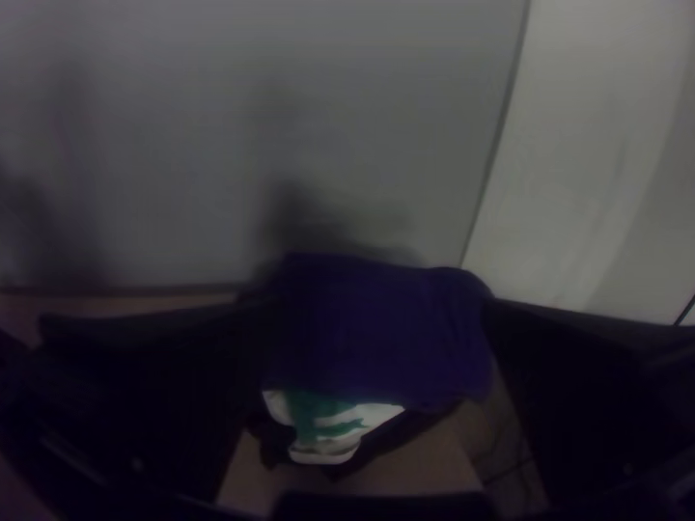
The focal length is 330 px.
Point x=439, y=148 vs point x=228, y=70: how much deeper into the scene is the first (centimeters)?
Point x=439, y=148 is 18.9cm farther back.
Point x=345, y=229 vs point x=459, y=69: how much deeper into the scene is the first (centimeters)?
Point x=345, y=229 is 19.5cm farther back.
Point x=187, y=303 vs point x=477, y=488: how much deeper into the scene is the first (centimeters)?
Point x=187, y=303 is 25.9cm farther back.
